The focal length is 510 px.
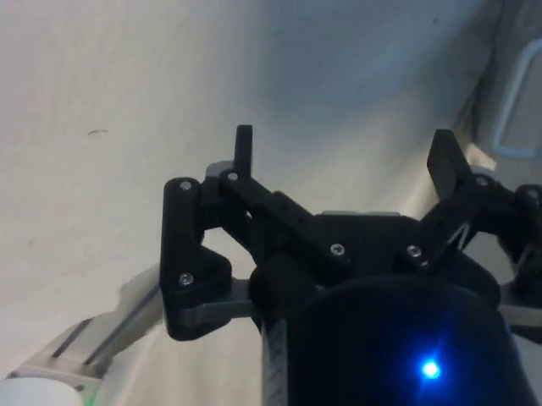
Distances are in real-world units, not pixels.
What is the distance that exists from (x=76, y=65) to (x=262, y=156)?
7.39 inches

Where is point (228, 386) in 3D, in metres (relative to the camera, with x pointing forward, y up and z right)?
(0.732, -0.248, -0.063)

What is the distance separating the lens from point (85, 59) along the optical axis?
400mm

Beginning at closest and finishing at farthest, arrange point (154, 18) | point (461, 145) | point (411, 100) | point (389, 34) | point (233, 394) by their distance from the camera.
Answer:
point (154, 18) → point (389, 34) → point (411, 100) → point (461, 145) → point (233, 394)

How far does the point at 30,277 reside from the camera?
50.4 centimetres

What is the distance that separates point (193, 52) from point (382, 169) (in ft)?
0.835

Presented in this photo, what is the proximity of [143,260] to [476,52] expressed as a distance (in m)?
0.399

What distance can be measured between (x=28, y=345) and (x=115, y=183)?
0.688ft

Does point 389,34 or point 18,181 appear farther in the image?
point 389,34

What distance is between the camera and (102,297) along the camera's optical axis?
548mm

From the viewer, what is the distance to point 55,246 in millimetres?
493

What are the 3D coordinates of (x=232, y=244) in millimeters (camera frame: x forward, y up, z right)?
(566, -35, -44)

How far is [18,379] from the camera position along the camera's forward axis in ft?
1.833

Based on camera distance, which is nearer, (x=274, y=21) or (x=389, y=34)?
(x=274, y=21)

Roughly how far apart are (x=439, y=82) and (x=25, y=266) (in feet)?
1.457

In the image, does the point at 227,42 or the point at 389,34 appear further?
the point at 389,34

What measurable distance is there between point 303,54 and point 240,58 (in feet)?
0.192

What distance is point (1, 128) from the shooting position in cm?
41.0

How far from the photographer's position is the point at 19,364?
0.543m

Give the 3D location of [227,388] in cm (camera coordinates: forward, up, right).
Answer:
(73.3, -25.0, -6.4)

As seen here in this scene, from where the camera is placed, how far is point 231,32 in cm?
42.6

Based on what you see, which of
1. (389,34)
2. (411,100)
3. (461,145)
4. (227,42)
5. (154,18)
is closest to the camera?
(154,18)

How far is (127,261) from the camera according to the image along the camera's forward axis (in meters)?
0.533
